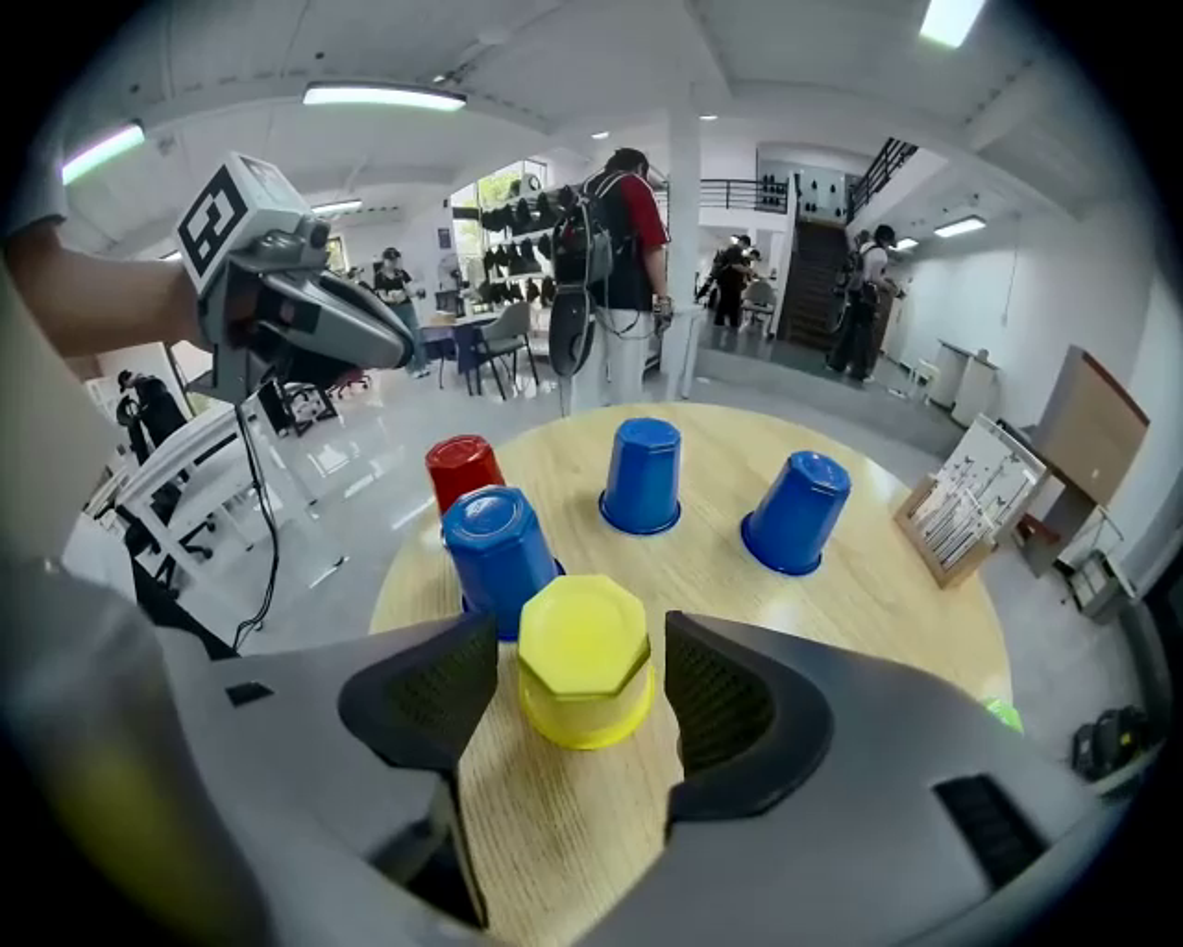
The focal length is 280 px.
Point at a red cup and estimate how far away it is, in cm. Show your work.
Position in the image: (463, 465)
Opposite edges: (433, 481), (495, 456)
Apparent size = sqrt((495 - 433)**2 + (481 - 456)**2) = 67 px
Physical size ~ 4.8 cm
Distance = focal length * physical size / apparent size = 280 * 4.8 / 67 = 20.1 cm
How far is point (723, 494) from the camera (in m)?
0.26
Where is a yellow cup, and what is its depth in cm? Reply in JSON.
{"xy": [585, 672], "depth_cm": 8.0}
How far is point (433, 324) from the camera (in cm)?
208.7
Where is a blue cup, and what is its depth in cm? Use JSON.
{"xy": [786, 531], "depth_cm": 17.7}
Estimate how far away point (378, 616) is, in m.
0.16
